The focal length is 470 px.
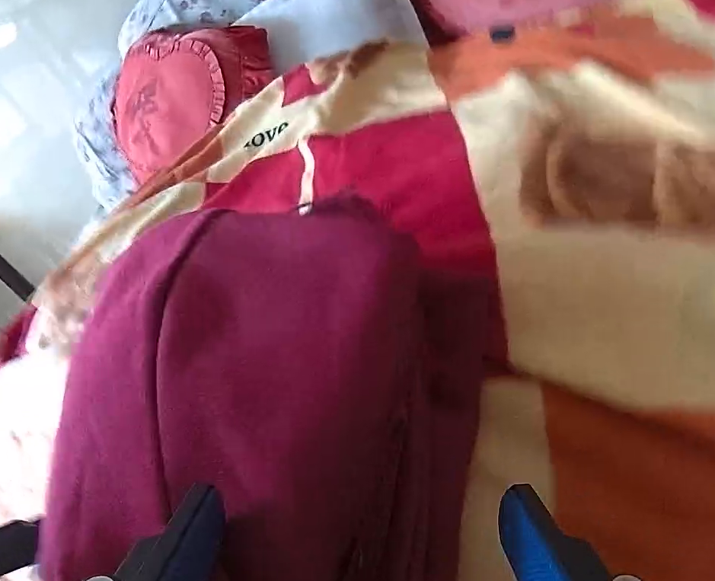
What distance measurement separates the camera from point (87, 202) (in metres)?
1.41

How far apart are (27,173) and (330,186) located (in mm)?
1499

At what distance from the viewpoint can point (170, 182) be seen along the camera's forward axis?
0.47m

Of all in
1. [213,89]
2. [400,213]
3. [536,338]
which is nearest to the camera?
[536,338]

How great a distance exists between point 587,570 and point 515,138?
255 mm

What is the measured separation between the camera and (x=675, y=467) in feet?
0.40

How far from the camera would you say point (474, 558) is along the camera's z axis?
0.13 metres

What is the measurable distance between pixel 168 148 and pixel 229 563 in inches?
27.81

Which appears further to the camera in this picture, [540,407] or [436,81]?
[436,81]

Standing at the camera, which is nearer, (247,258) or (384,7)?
(247,258)

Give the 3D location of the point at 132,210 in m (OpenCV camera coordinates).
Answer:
(-0.237, -0.093, 0.456)

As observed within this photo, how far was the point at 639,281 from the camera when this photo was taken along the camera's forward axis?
0.16m

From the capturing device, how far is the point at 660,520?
0.381 feet

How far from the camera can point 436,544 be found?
13.4 centimetres

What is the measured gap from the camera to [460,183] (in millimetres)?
275

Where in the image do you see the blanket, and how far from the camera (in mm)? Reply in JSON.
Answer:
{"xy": [693, 327], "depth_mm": 139}

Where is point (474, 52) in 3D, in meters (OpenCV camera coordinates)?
(0.108, -0.230, 0.398)

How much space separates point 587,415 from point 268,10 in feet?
2.47
